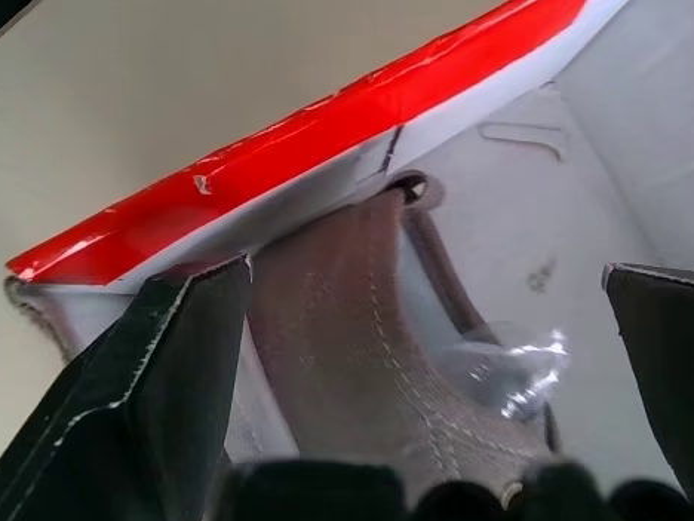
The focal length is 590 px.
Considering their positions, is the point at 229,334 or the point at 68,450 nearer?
the point at 68,450

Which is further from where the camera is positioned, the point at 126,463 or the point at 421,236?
the point at 421,236

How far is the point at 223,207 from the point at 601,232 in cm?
13.3

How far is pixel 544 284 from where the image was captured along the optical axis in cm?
17.7

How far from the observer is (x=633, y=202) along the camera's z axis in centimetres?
18.5

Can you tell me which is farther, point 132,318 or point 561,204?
point 561,204

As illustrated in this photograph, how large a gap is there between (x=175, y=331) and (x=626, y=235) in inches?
6.34

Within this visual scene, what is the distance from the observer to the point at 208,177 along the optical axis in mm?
95

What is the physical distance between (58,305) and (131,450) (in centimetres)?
3.3

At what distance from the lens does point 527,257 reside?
0.586 feet

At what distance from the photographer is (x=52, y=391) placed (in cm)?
6.3

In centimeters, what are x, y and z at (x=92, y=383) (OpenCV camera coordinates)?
(-2.6, 1.3, 6.3)

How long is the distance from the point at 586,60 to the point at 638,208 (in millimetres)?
51

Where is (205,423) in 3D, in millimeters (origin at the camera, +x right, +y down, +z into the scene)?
(-19, 22, 82)

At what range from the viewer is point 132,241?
3.36 inches

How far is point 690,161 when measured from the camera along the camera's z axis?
0.158 meters

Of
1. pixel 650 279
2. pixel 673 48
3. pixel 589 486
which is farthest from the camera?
pixel 673 48

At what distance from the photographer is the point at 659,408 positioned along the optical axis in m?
0.087

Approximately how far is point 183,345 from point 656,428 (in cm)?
7.1

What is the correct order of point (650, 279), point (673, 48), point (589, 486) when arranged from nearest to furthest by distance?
1. point (589, 486)
2. point (650, 279)
3. point (673, 48)

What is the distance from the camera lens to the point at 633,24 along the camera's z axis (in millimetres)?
146

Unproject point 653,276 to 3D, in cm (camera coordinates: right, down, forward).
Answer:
(4.7, 0.2, 8.6)
